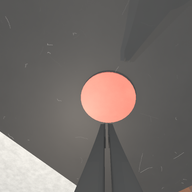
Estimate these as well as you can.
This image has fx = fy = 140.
The depth gap between the surface at 37,88 and the farther surface at 7,176 is 152.7 cm.
The surface at 172,87 appears at a camera distance of 21.7 cm.
Relative to the camera, the coaster @ 108,97 sits at a depth of 22.9 cm.
The depth of the surface at 58,186 is 176.7 cm.
The straight-line distance between the coaster @ 108,97 and the surface at 150,184 is 23.5 cm.
A string stretched from the surface at 134,159 to the surface at 58,186 would measure 187.0 cm.
The estimated depth of the surface at 150,184 from the camera is 30.7 cm.
